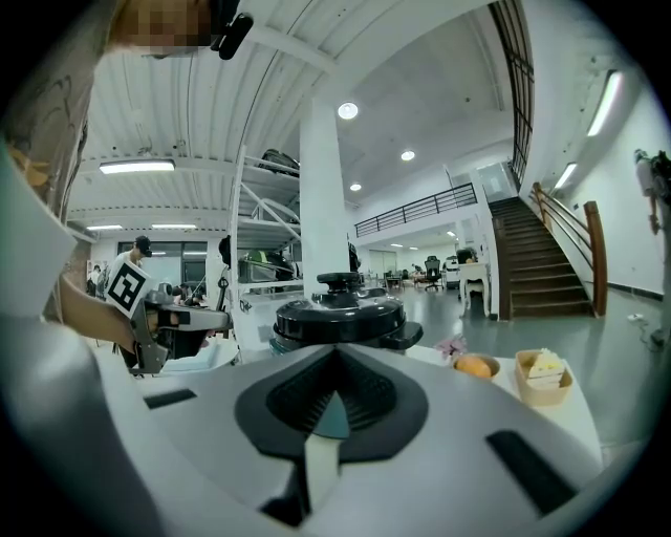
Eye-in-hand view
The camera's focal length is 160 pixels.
Q1. depth check: the point at column 230, row 164 beyond the point at column 209, row 285?
A1. no

Q2. camera-to-point at column 433, row 146 minus camera-to-point at column 301, row 201? Use centimetres. Leave out the unit.
A2. 351.9

Q3. distance from camera to the point at column 258, row 226? Use centimetres. Leave out the unit.
A3. 104.1

Q4. Depth reading at the point at column 334, row 131? Use centimetres. Leave out the unit.
A4. 113.9

Q5. How long would a straight line from the point at column 300, row 154 to the point at column 301, row 201 be? Use centimetres. Leave out the unit.
A5. 44.7

Q6. Not the pixel distance, the real one: how far is the point at column 258, row 226 from the point at column 230, row 164? Use centimetres. Leave out the unit.
A6. 191.5

Q7. In this picture, how far from the camera is the point at column 300, row 154? Use centimetres. Leave out the unit.
A7. 113.2

